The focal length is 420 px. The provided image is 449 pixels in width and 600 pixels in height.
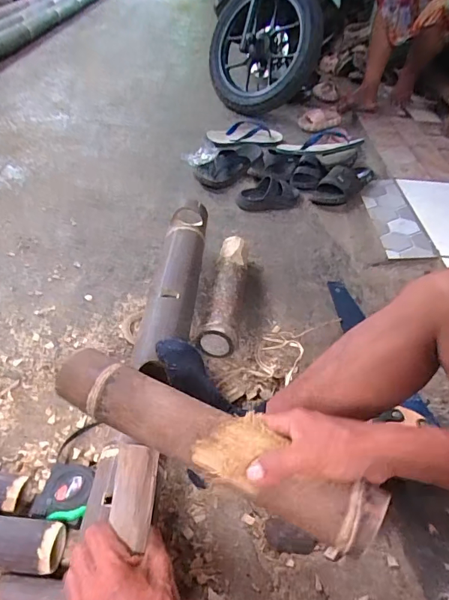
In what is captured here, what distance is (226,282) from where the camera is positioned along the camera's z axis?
870 mm

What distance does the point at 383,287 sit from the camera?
98.3 centimetres

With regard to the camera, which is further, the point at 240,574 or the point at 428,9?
the point at 428,9

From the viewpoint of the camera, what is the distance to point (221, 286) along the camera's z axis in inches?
34.08

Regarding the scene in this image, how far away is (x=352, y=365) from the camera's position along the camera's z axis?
507mm

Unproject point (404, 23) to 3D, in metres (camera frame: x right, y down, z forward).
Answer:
(0.572, -0.879, 1.343)

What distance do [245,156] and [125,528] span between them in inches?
46.85

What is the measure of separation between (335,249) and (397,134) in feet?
2.446

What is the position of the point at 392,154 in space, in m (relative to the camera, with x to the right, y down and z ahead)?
(0.556, -0.479, 1.396)

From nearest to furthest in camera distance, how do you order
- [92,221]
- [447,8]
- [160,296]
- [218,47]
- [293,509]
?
1. [293,509]
2. [160,296]
3. [92,221]
4. [447,8]
5. [218,47]

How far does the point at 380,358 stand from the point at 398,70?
1.593 metres

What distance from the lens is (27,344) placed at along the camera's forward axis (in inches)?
31.30

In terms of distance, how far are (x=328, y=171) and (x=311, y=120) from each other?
41.9 cm

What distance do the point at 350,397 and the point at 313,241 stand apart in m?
0.641

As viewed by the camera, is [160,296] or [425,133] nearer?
[160,296]

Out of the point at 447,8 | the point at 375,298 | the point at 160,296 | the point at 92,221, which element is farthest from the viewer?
the point at 447,8

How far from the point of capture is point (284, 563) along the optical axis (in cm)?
56.5

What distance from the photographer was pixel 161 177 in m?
1.225

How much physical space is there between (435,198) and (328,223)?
1.138 ft

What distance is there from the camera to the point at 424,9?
130.3 cm

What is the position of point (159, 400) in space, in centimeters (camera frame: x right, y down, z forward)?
(-6.6, 10.3, 43.1)

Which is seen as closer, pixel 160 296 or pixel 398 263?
pixel 160 296

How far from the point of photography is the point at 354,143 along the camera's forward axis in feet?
4.149
